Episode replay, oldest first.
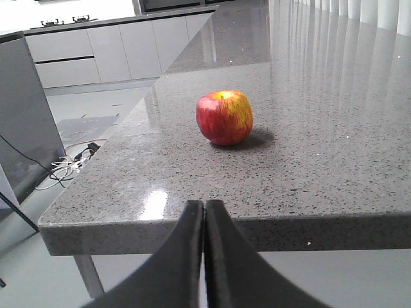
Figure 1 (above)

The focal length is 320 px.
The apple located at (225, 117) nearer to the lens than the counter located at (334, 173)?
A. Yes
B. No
B.
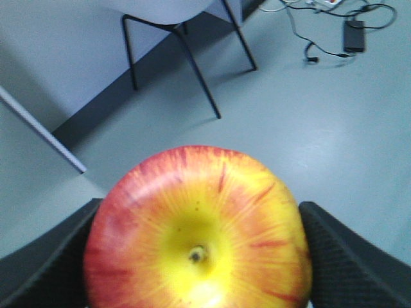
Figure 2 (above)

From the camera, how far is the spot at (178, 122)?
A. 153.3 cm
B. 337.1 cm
A.
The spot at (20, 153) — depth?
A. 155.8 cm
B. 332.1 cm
A.
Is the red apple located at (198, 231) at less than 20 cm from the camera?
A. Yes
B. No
A.
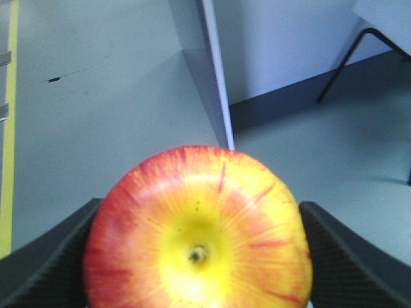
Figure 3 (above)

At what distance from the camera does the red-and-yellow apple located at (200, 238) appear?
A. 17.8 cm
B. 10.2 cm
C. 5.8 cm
B.
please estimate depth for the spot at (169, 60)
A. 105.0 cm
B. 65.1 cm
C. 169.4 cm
C.
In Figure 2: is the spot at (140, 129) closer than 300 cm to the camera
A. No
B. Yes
B.
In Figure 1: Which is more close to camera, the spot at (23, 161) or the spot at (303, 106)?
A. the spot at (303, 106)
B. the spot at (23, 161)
A.
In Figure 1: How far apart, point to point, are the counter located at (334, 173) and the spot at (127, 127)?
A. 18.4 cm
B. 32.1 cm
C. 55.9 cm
B.
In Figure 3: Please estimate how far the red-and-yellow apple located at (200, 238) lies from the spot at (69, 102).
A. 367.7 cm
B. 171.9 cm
B.
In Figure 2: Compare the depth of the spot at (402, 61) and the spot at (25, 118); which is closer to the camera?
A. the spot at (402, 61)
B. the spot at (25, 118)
B.
